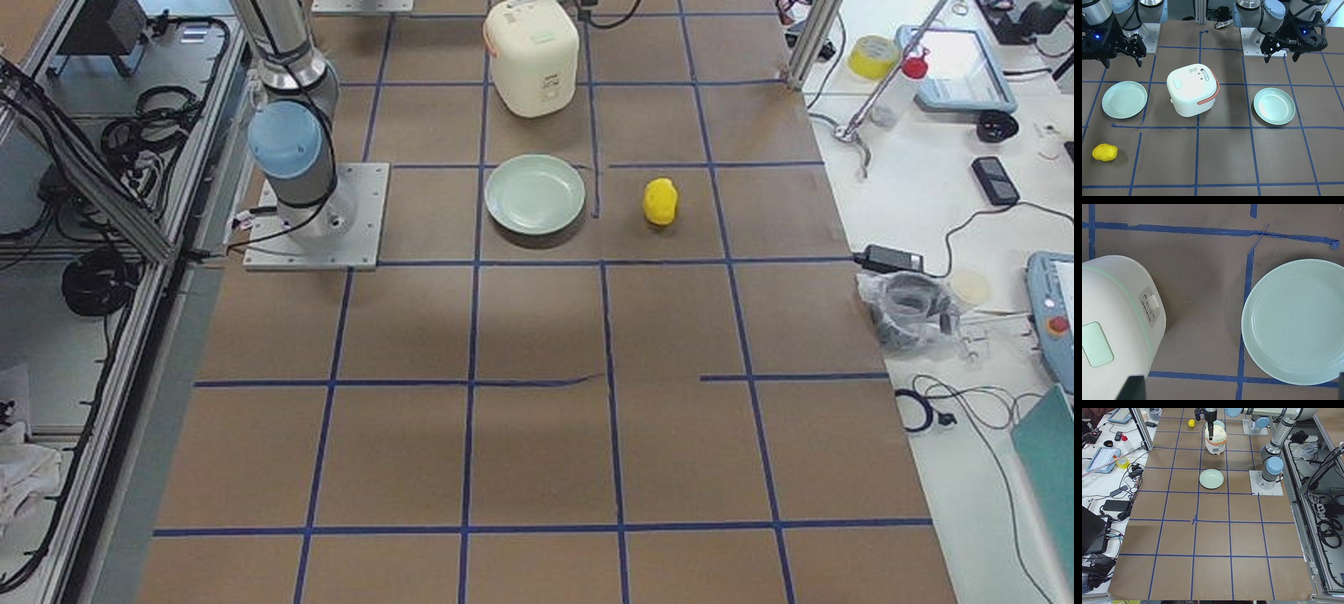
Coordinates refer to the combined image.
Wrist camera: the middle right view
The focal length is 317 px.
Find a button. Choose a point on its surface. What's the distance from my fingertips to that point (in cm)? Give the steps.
Where the fingertips would meet: pixel (1240, 382), depth ≈ 16.0 cm
Button: pixel (1095, 344), depth ≈ 32.1 cm
Ahead = object depth − fingertip depth = 32.1 − 16.0 = 16.1 cm
Right of the fingertips ≈ -13.6 cm
Down from the fingertips ≈ 2.2 cm
Straight-line distance = √(ahead² + right² + down²) = √(16.1² + (-13.6)² + 2.2²) = 21.2 cm
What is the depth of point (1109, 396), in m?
0.33
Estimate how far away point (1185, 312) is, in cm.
50.8
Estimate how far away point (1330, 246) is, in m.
0.49
